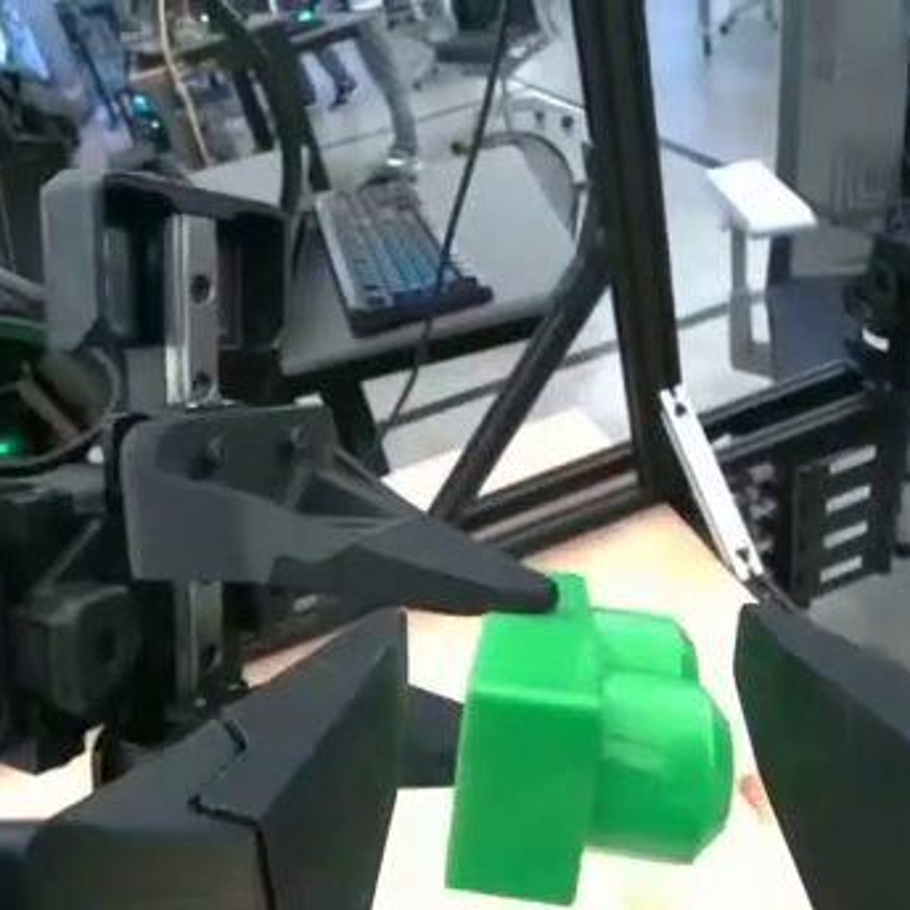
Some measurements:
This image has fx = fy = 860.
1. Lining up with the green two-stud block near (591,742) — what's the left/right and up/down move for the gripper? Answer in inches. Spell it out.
Right: zero inches, down: one inch.
